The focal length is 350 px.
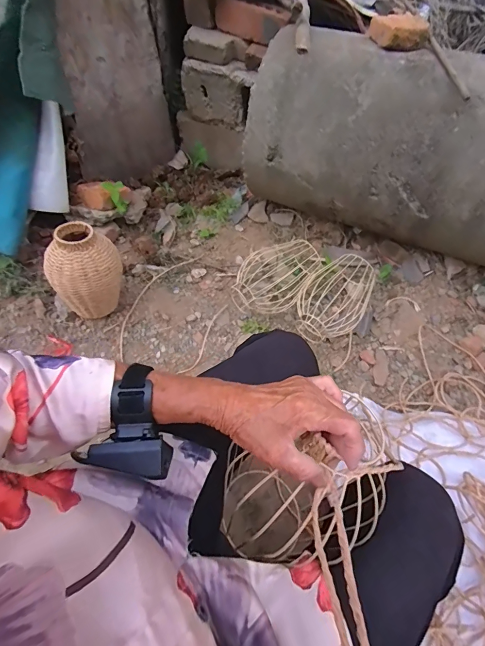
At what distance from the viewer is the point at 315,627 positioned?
34.3cm

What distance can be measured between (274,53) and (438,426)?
1.012m

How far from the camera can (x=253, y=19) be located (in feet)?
3.099

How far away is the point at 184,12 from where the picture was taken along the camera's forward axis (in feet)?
3.441

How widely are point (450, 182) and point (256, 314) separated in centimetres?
59.1

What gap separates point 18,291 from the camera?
3.536ft

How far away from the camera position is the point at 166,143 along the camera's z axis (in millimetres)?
1327

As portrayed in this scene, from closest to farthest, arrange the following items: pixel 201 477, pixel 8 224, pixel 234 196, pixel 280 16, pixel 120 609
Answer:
pixel 120 609 → pixel 201 477 → pixel 280 16 → pixel 8 224 → pixel 234 196

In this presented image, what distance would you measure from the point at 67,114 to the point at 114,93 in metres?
0.203

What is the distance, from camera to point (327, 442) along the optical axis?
0.332m

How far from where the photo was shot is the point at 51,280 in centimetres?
86.2

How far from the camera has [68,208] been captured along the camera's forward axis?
1.109 metres

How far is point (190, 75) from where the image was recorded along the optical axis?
3.638ft

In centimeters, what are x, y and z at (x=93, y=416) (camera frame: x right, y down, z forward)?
(-13.1, 8.0, 32.7)

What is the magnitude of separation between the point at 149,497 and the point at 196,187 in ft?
3.816

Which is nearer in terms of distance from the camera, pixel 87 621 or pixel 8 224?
pixel 87 621

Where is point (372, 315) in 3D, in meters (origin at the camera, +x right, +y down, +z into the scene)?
(0.380, -0.028, 1.008)

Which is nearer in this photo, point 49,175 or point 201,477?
point 201,477

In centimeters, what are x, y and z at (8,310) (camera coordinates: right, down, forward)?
(-67.8, -4.5, 105.6)

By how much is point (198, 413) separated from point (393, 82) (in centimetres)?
88.1

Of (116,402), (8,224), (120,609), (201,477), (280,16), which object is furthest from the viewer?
(8,224)

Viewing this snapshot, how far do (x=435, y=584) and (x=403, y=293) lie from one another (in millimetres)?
830

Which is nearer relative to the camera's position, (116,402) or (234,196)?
(116,402)
